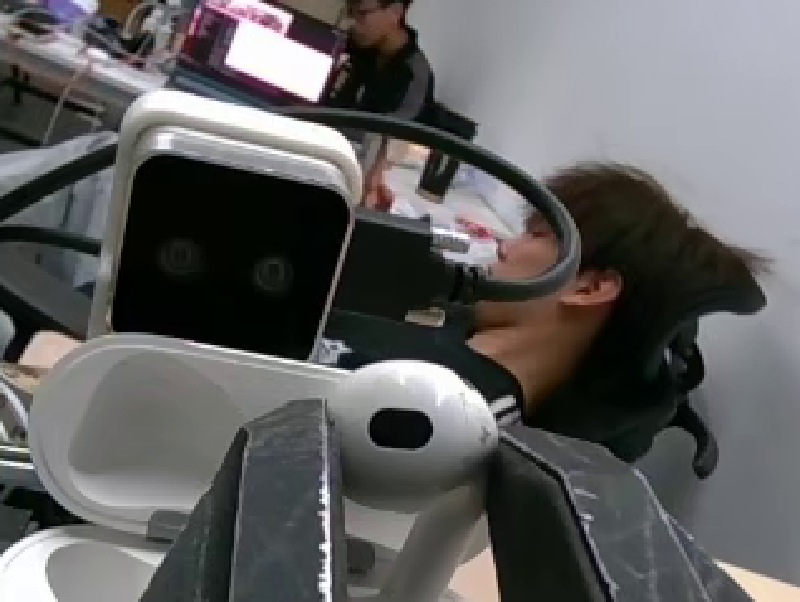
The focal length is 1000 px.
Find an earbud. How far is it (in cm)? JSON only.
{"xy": [418, 434], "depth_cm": 10.0}
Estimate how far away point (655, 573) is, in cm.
6.9
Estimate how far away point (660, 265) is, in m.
0.986
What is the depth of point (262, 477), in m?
0.079
